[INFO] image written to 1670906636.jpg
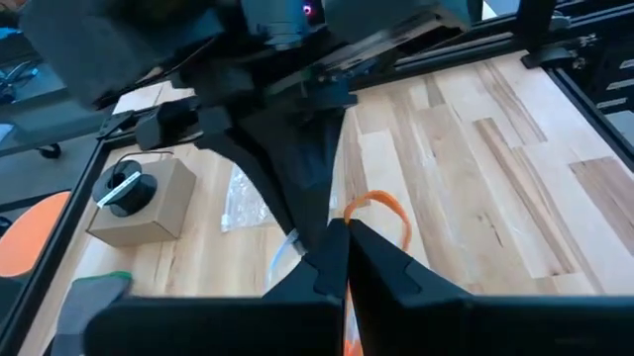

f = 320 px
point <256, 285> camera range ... 362 millimeters
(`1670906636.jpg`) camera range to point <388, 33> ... 95 millimeters
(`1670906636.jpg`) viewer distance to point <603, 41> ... 473 millimeters
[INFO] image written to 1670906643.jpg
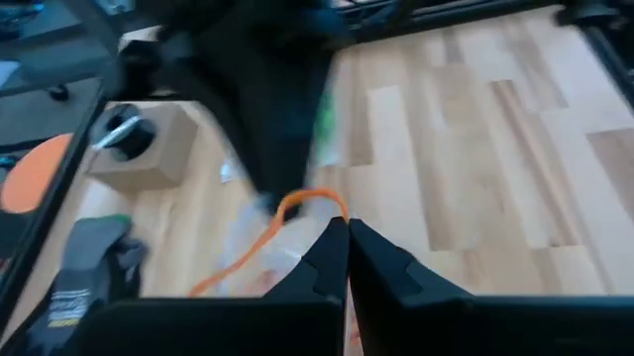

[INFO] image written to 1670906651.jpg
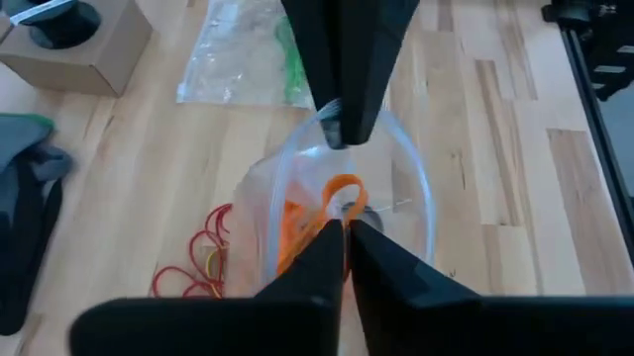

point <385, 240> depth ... 85 millimeters
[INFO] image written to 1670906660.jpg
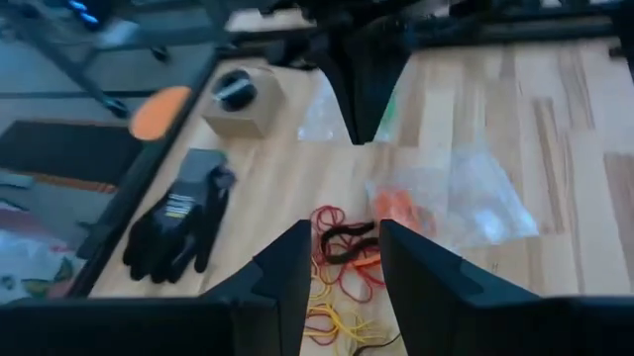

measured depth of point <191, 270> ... 457 millimeters
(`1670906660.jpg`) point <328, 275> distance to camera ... 403 millimeters
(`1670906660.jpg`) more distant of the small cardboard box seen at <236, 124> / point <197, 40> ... point <197, 40>
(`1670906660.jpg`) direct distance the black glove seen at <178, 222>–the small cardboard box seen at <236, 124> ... 186 millimeters
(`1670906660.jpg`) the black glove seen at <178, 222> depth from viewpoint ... 492 millimeters
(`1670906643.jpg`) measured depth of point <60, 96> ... 2095 millimeters
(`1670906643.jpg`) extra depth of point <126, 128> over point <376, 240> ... 298 millimeters
